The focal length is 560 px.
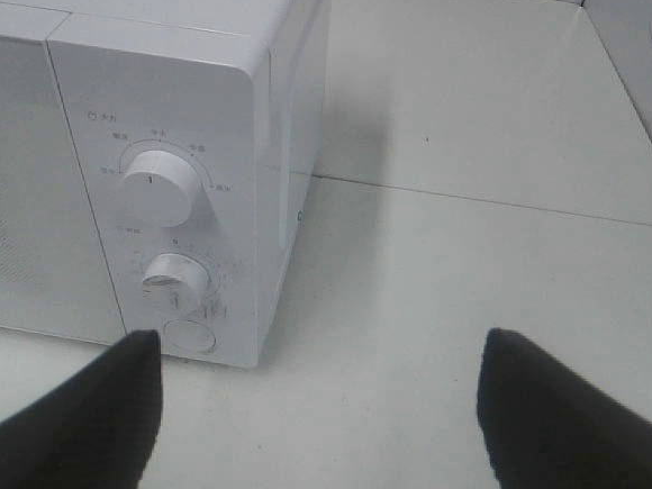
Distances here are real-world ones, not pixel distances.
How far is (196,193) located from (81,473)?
213 mm

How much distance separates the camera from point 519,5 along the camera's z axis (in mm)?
981

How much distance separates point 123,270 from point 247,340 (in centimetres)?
9.4

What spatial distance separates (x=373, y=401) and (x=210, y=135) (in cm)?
24.0

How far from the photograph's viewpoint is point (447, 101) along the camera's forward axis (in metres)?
0.726

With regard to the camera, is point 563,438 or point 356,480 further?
point 356,480

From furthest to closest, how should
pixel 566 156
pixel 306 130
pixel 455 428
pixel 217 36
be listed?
1. pixel 566 156
2. pixel 306 130
3. pixel 455 428
4. pixel 217 36

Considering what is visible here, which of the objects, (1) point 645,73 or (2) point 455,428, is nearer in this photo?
(2) point 455,428

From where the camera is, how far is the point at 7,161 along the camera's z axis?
0.978ft

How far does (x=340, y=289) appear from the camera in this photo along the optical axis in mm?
490

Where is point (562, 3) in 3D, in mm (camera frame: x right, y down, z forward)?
(421, -428, 996)

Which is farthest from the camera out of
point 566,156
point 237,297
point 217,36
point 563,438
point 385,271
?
point 566,156

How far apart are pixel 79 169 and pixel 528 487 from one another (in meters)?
0.267

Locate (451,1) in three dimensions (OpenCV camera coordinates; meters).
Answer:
(0.218, -0.423, 0.970)

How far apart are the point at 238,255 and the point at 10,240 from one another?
143 mm

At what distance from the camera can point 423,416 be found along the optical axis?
41.1 cm

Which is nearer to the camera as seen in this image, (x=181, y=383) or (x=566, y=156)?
(x=181, y=383)

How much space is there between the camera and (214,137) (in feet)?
0.884

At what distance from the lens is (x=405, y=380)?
431mm

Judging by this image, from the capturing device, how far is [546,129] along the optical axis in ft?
2.272

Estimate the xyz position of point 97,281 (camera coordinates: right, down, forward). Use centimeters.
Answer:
(-14.5, 2.3, 35.9)

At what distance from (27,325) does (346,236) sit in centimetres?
27.5

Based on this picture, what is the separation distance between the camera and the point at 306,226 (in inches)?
21.30
